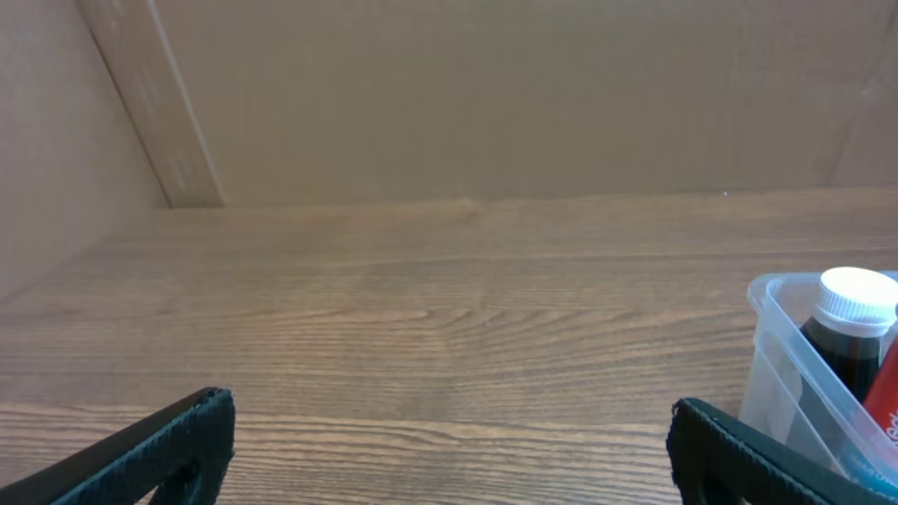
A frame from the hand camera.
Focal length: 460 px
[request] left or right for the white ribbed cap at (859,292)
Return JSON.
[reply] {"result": "right"}
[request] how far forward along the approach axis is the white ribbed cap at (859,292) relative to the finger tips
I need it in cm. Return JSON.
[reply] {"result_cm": 10.4}
